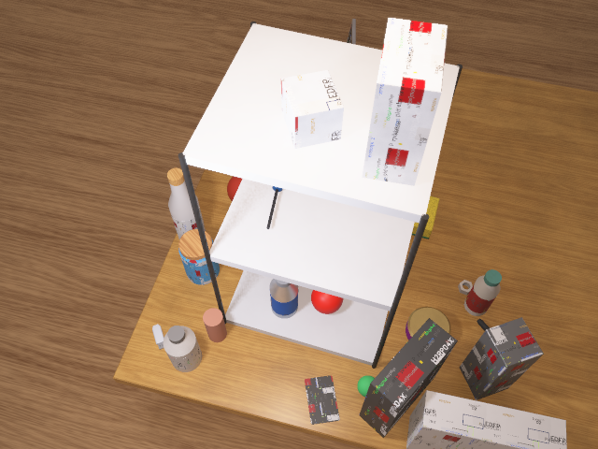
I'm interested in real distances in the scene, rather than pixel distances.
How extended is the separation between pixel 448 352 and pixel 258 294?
0.41 m

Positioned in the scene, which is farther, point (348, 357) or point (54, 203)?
point (54, 203)

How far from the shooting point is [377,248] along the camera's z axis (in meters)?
0.95

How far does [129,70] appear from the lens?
8.772 ft

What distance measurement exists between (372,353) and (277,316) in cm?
20.1

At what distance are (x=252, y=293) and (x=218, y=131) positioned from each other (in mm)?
509

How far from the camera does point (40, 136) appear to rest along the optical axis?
2453 millimetres

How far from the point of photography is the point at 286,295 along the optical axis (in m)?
1.08

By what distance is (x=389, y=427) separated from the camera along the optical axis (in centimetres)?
97.7

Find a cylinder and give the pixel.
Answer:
[215, 325]

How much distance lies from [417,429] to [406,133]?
0.55 metres

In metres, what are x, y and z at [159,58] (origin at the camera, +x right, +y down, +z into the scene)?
(-0.661, -0.785, 2.720)

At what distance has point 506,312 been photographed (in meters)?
1.18

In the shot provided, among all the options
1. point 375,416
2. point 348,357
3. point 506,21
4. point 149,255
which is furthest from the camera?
point 506,21

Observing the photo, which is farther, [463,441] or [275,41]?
[463,441]

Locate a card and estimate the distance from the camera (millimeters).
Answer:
[321,399], 1081 millimeters

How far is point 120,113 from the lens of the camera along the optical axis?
2526 mm

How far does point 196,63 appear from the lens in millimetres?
2703

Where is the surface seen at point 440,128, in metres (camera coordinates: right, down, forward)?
(0.185, -0.125, 0.752)
